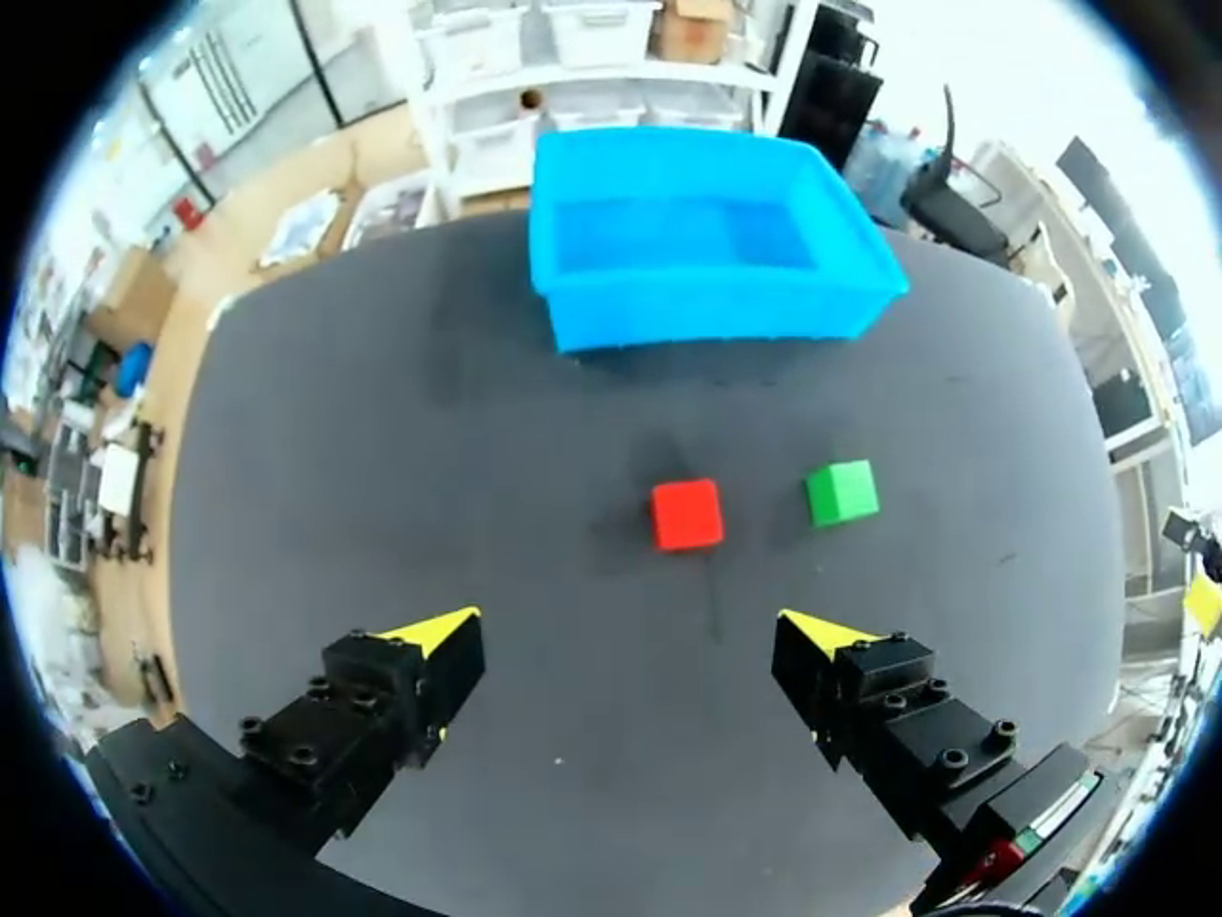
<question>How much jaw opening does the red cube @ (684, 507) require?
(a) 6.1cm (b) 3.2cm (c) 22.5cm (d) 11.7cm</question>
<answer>(b)</answer>
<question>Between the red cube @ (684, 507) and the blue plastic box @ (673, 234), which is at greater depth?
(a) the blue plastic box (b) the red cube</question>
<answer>(a)</answer>
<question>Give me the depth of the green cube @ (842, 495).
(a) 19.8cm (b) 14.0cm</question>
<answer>(a)</answer>
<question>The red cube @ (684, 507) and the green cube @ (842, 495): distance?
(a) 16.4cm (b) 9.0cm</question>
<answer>(b)</answer>
